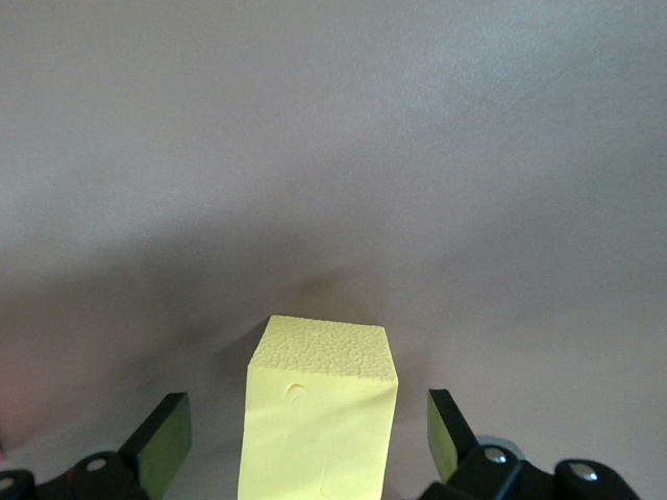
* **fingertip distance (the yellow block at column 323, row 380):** 12 millimetres.
